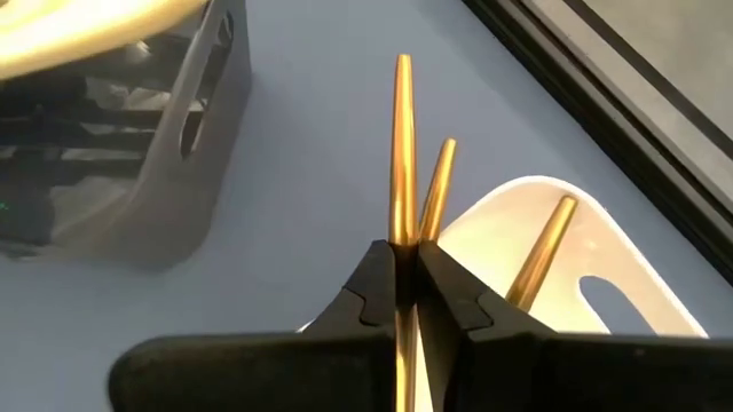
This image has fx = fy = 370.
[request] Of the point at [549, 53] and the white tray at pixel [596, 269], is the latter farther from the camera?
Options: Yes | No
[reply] No
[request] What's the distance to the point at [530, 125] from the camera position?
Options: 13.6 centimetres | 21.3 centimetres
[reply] 21.3 centimetres
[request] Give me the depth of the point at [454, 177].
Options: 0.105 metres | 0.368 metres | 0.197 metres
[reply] 0.197 metres
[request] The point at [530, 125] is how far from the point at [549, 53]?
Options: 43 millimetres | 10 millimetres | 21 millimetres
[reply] 43 millimetres
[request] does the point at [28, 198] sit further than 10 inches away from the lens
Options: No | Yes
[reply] No
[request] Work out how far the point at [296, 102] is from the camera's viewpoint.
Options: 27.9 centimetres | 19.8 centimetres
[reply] 19.8 centimetres
